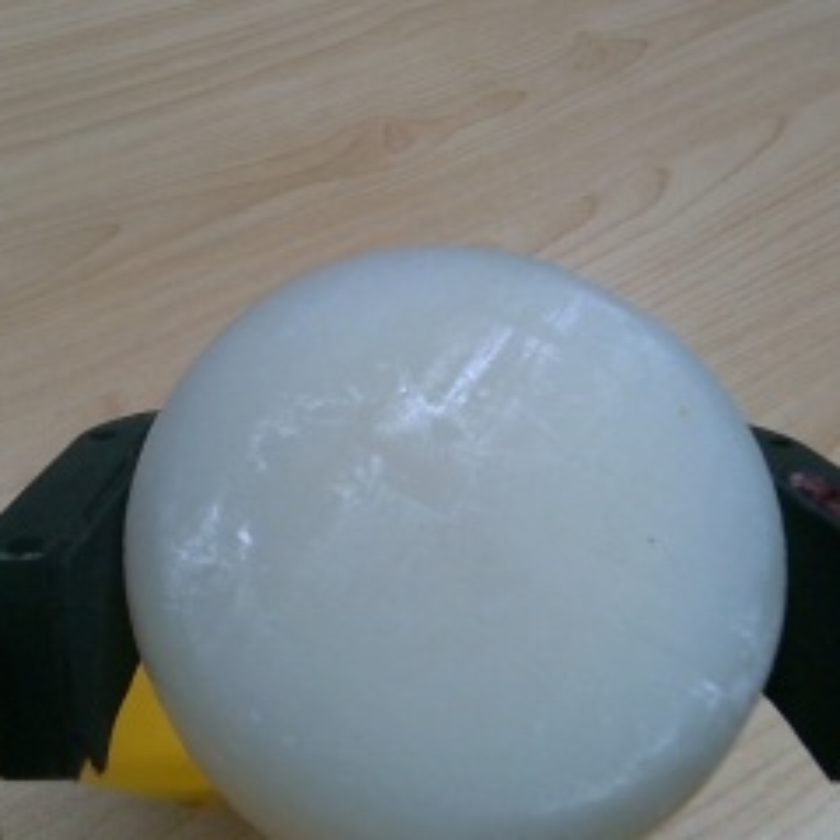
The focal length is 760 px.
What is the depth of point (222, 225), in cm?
24.9
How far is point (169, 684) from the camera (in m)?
0.06
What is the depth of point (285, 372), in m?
0.07
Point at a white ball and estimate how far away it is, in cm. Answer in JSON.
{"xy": [460, 572], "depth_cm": 6.0}
